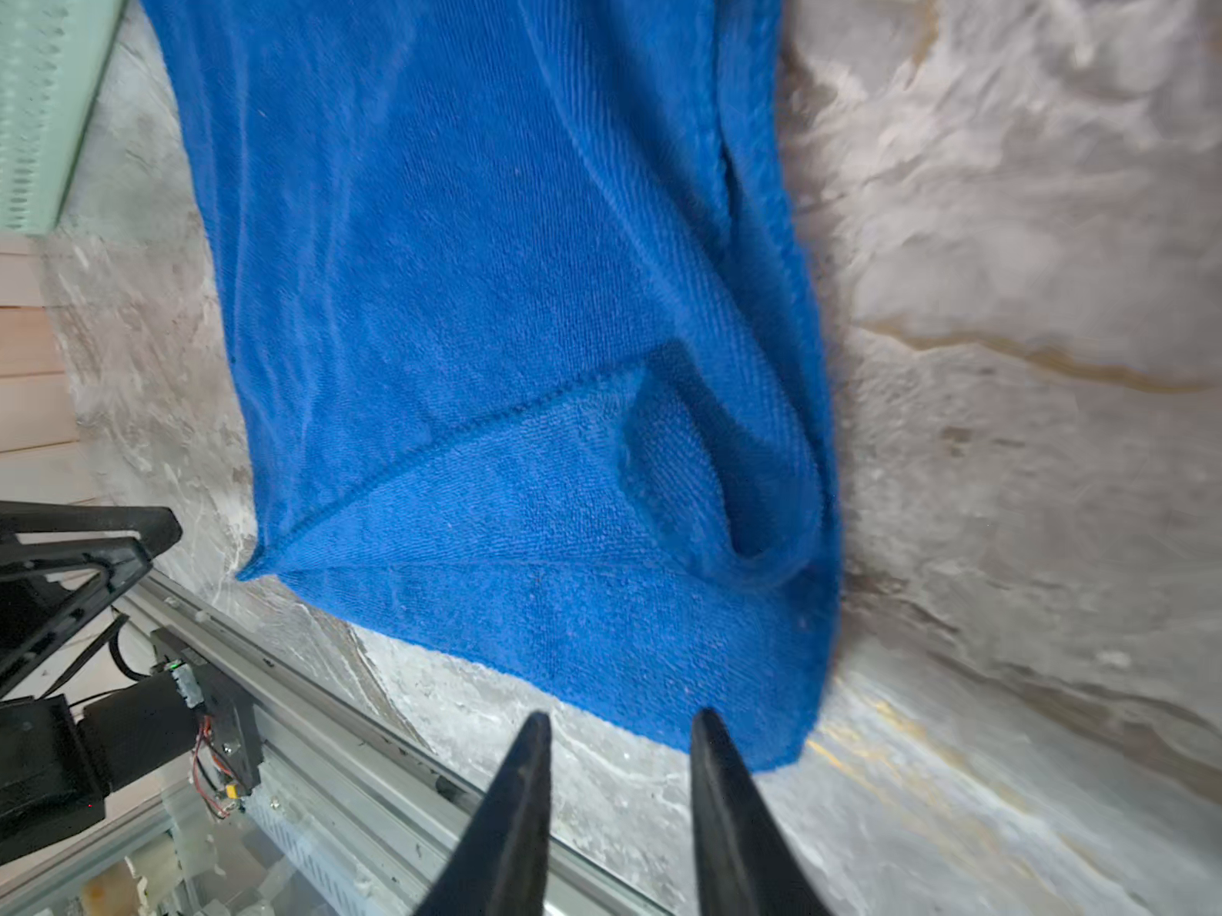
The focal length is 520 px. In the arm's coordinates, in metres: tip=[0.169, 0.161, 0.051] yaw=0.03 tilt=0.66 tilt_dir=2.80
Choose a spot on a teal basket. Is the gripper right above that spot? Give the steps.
Teal basket: pixel (11, 51)
Spot straight below the gripper: (712, 632)
Offset right in the picture ≈ -0.376 m
Offset up in the picture ≈ 0.190 m
Picture right, in the arm's axes = (cos(yaw), sin(yaw)) = (cos(0.03), sin(0.03)) = (1.000, 0.030)
Picture up, in the arm's axes = (-sin(yaw), cos(yaw)) = (-0.030, 1.000)
Move = offset right × picture right + offset up × picture up = -0.376 × (1.000, 0.030) + 0.190 × (-0.030, 1.000) = (-0.382, 0.179) m
Goal = tip + move = (0.169, 0.161) + (-0.382, 0.179) = (-0.213, 0.340) m
Length of the move = √((-0.382)² + 0.179²) = 0.422 m
Lined up (within 0.02 m)? 0.422 ≥ 0.02, so no
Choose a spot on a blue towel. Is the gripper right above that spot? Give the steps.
Blue towel: pixel (519, 302)
Spot straight below the gripper: (712, 632)
Offset right in the picture ≈ -0.053 m
Offset up in the picture ≈ 0.074 m
Picture right, in the arm's axes = (cos(yaw), sin(yaw)) = (cos(0.03), sin(0.03)) = (1.000, 0.030)
Picture up, in the arm's axes = (-sin(yaw), cos(yaw)) = (-0.030, 1.000)
Move = offset right × picture right + offset up × picture up = -0.053 × (1.000, 0.030) + 0.074 × (-0.030, 1.000) = (-0.055, 0.072) m
Goal = tip + move = (0.169, 0.161) + (-0.055, 0.072) = (0.114, 0.233) m
Length of the move = √((-0.055)² + 0.072²) = 0.091 m
Lined up (within 0.02 m)? 0.091 ≥ 0.02, so no
